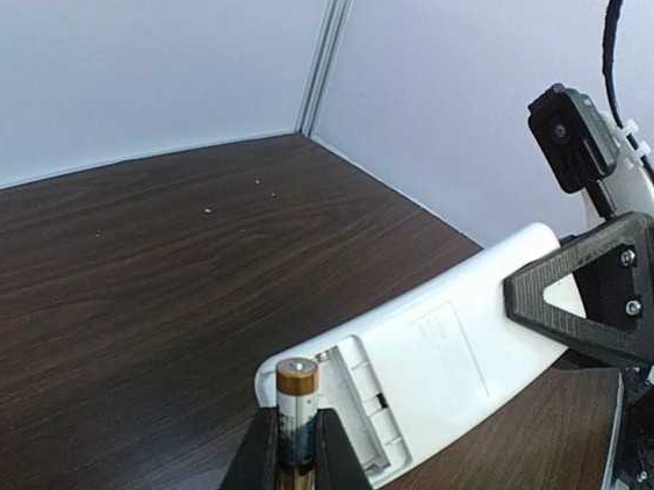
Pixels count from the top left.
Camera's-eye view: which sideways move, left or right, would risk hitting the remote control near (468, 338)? Right
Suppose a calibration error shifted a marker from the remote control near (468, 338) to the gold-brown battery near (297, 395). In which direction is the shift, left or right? Left
